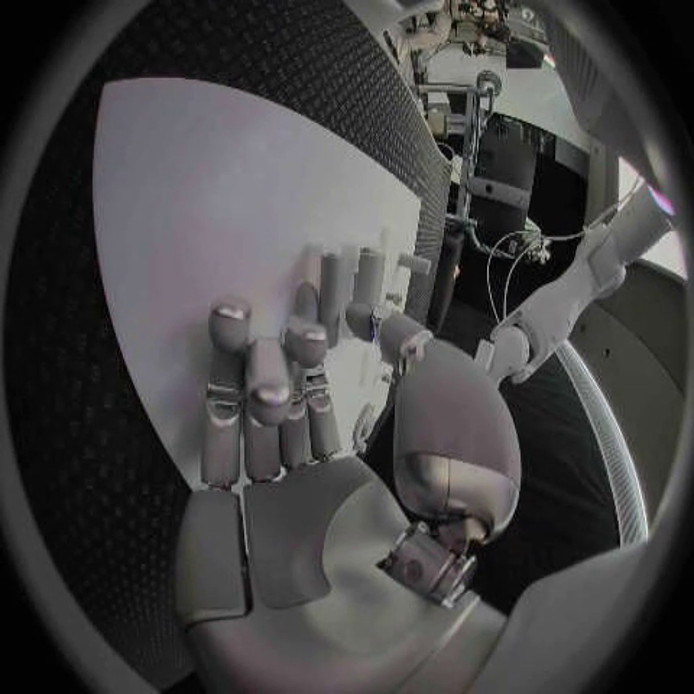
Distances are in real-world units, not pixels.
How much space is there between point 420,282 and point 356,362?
30.3cm

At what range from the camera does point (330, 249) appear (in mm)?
142

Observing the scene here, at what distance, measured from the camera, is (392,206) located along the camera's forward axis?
0.211 metres

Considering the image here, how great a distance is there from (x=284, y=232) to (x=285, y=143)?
4.2 centimetres

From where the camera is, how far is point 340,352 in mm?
202

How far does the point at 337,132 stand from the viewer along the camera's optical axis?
110 millimetres

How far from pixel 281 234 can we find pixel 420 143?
31.3cm

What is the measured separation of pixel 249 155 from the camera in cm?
7.0

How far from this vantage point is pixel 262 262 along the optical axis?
0.098 m

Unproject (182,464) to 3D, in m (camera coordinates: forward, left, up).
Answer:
(0.081, 0.091, -0.054)

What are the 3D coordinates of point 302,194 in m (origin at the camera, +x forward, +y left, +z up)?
(0.105, 0.024, 0.075)

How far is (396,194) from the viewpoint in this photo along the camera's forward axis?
0.215 metres

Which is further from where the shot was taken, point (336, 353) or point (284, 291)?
point (336, 353)

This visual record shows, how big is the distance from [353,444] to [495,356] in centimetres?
33.8

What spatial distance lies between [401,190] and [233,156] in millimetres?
228

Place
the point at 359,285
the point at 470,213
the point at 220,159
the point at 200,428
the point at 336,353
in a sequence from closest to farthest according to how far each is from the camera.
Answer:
the point at 220,159
the point at 200,428
the point at 359,285
the point at 336,353
the point at 470,213

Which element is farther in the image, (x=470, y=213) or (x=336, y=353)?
(x=470, y=213)

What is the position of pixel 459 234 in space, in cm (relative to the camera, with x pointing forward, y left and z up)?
(102.4, -74.1, 56.4)

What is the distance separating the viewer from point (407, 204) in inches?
9.79

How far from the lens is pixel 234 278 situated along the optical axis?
0.087m

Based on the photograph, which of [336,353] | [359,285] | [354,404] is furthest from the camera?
[354,404]

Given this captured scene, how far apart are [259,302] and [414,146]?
0.307m

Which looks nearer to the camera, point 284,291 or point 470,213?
point 284,291
